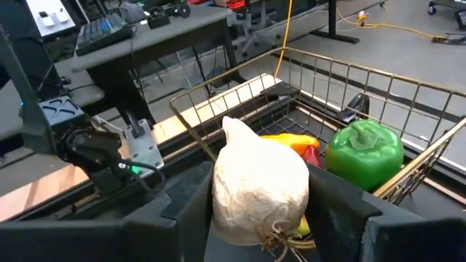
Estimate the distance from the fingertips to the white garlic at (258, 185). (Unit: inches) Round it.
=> about 1 inch
